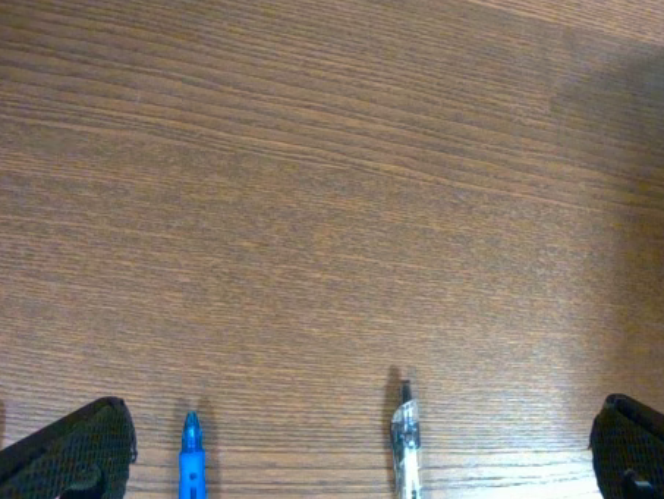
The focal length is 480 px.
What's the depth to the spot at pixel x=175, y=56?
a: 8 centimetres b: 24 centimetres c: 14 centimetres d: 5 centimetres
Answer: b
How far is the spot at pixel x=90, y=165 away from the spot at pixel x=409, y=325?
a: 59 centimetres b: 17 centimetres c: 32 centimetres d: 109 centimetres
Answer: b
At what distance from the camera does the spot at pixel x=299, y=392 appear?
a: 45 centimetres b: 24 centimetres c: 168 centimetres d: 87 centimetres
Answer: b
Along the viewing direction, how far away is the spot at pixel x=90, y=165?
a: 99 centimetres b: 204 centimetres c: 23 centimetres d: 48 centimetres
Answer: c
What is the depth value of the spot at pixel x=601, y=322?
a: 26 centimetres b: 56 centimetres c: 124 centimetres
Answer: a
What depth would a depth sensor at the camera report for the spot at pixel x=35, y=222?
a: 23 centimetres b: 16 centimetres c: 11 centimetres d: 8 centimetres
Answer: a
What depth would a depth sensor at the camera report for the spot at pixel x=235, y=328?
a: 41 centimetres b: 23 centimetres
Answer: b
